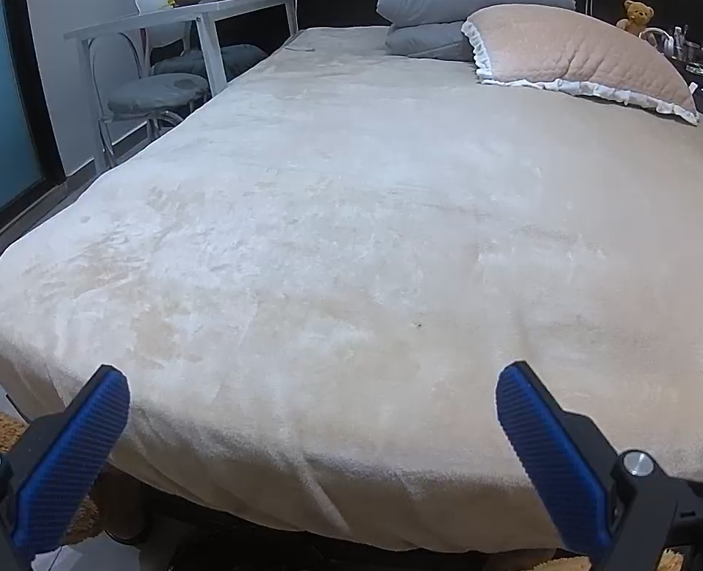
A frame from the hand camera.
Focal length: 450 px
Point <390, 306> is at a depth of 0.41 m.
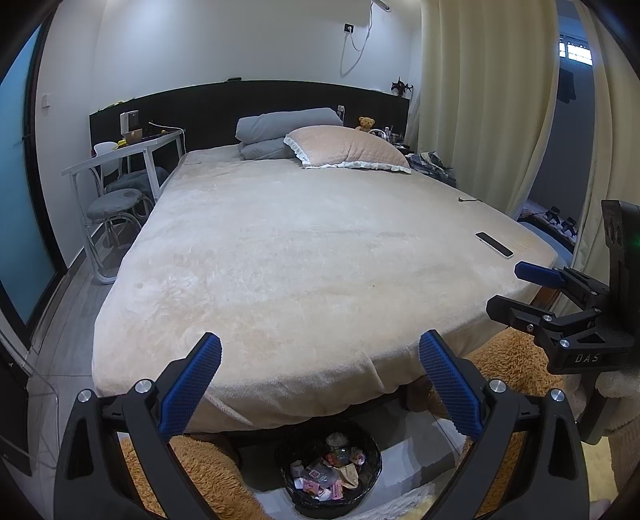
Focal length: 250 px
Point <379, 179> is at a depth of 1.09 m.
